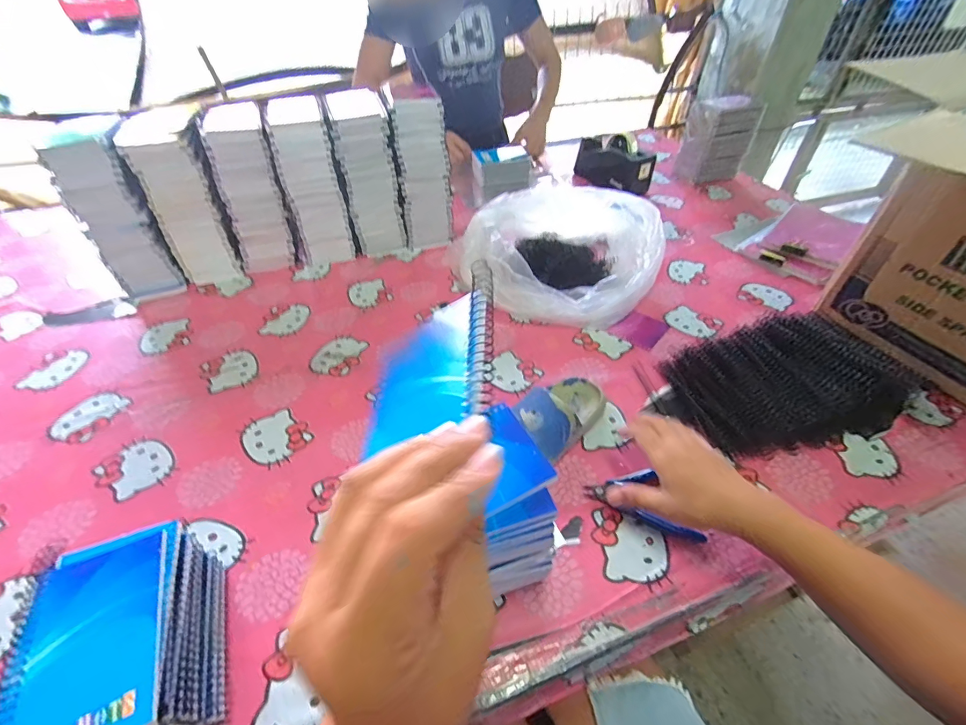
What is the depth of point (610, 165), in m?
1.020
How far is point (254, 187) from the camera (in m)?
0.721
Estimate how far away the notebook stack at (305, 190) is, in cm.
78.0
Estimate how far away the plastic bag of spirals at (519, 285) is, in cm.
75.5
